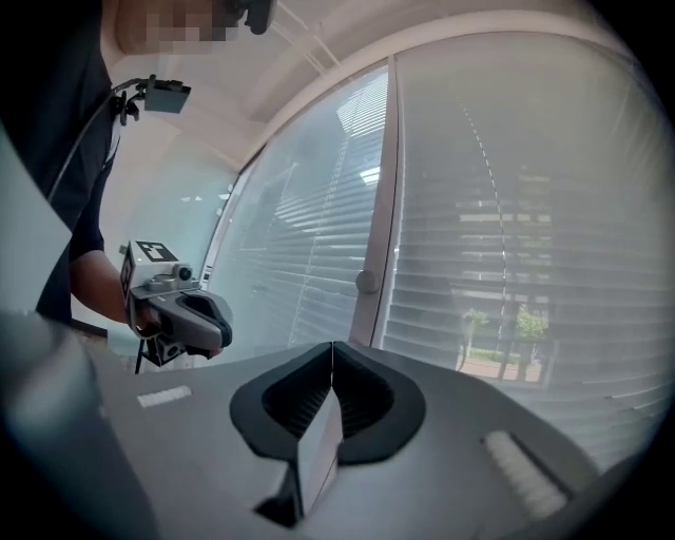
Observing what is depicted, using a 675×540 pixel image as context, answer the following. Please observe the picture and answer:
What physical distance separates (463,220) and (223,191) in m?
1.992

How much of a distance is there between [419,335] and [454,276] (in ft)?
0.263

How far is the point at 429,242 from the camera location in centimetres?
19.1

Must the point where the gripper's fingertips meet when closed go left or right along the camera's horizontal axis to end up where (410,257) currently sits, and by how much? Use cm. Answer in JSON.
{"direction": "right", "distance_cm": 10.7}

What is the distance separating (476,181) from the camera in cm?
16.6

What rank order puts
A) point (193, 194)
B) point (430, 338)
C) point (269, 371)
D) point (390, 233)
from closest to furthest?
point (269, 371) → point (430, 338) → point (390, 233) → point (193, 194)

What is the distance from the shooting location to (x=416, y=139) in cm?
24.6

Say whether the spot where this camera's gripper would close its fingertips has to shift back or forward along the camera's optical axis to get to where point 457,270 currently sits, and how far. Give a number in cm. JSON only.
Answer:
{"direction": "forward", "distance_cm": 5.5}

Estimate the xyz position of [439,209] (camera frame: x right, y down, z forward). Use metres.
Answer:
(0.145, -0.074, 0.194)

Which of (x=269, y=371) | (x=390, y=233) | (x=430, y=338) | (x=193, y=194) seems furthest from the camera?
(x=193, y=194)

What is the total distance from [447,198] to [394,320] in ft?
0.598

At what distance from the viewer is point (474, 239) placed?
0.156 m

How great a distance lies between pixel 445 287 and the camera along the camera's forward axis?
0.164 m

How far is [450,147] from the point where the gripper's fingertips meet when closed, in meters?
0.334

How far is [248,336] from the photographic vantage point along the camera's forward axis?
16.45 inches

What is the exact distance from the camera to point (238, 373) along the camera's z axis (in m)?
0.060

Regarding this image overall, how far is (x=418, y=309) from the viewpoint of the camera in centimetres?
17.5

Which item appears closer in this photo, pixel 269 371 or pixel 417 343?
pixel 269 371

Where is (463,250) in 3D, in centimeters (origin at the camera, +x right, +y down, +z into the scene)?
(15.4, -1.5, 16.2)

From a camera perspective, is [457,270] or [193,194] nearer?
[457,270]

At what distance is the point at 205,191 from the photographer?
129.9cm

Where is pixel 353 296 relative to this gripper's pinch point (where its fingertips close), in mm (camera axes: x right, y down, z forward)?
(36, 2, 143)

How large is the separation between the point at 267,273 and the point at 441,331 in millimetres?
433

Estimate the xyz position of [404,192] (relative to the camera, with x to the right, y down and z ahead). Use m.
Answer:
(0.111, -0.113, 0.234)

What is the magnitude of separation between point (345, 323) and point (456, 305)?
0.525ft

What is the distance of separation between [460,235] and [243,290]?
0.610 m
